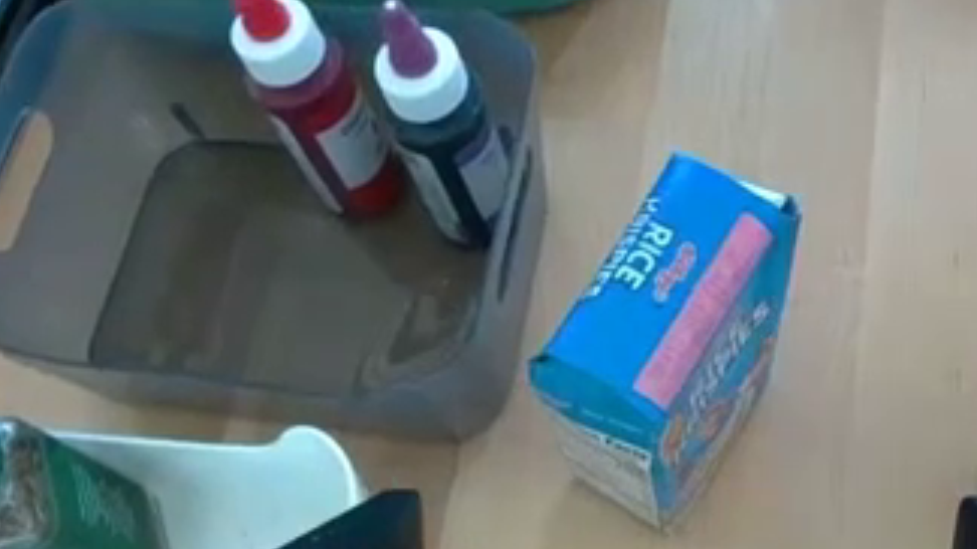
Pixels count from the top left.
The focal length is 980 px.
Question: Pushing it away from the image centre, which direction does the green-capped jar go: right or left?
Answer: left

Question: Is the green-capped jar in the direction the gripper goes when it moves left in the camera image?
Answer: yes

